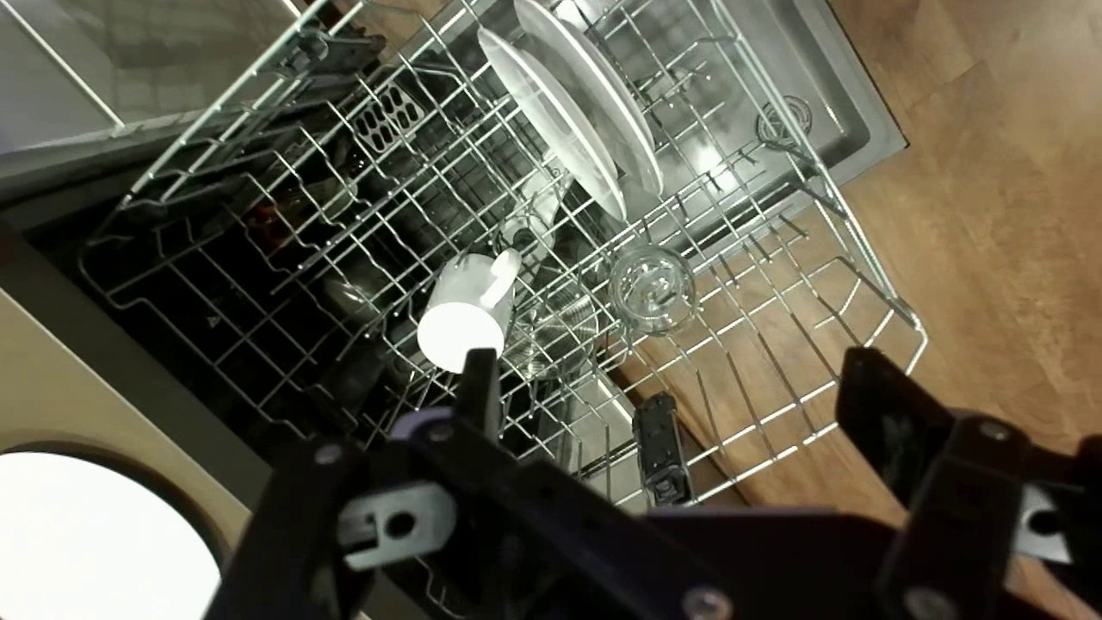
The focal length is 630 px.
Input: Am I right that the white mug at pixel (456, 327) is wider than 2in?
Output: Yes
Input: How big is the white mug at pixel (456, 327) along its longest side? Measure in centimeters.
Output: Probably 12.2cm.
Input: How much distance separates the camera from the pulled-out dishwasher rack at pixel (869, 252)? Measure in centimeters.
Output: It's about 50.8cm away.
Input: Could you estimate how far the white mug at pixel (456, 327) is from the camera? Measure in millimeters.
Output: I'd say 579mm.
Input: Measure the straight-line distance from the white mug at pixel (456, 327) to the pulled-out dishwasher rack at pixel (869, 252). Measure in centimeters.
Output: Roughly 35.6cm.
